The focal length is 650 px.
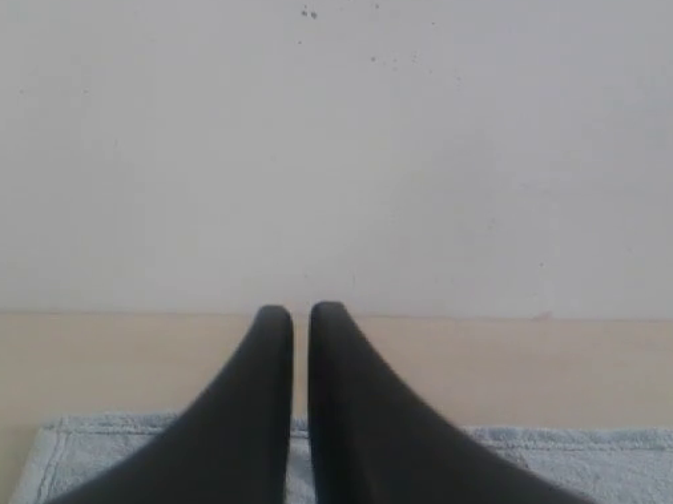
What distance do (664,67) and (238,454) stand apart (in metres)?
0.73

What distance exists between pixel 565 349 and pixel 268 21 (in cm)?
45.5

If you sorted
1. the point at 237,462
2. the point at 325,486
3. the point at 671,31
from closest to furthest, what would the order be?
the point at 237,462 < the point at 325,486 < the point at 671,31

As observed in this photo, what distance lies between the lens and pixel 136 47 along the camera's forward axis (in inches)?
24.02

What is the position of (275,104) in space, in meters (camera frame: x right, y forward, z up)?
(-0.061, 0.650, 0.149)

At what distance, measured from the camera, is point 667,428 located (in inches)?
22.23

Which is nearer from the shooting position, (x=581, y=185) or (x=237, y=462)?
(x=237, y=462)

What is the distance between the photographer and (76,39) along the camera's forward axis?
59.9 cm

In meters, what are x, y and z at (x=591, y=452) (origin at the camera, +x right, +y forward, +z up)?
(0.194, 0.529, -0.152)

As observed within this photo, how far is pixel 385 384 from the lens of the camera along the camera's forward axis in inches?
3.48

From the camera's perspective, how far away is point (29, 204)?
0.65m

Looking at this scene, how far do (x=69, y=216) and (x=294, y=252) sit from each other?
23.7 centimetres

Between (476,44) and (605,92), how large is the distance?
146 mm

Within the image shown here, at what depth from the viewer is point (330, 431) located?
0.09 meters

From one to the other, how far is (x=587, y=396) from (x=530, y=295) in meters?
0.17

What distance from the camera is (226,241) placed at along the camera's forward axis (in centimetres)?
69.7

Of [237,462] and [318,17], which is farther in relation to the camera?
[318,17]

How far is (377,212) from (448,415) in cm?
23.0

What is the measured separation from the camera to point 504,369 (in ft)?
2.17

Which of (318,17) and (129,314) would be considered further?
(129,314)

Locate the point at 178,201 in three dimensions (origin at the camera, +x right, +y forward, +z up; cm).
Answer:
(-16.4, 67.3, 5.3)

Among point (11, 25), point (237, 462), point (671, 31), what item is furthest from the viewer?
point (671, 31)

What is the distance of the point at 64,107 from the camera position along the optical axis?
61.9 centimetres
